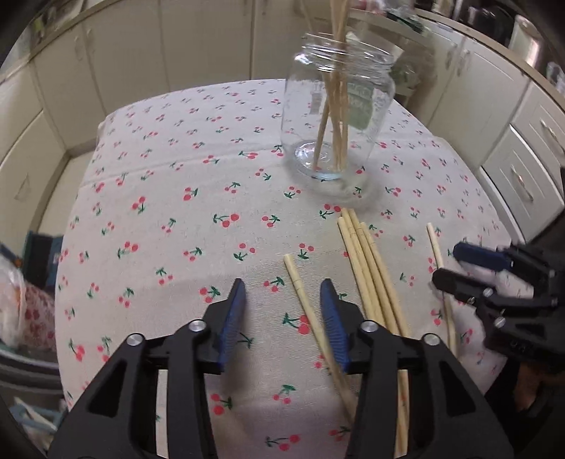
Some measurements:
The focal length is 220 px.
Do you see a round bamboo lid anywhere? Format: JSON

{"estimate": false}

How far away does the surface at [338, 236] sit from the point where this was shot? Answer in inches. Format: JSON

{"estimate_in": 6.2}

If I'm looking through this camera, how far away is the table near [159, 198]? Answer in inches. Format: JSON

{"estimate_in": 6.3}

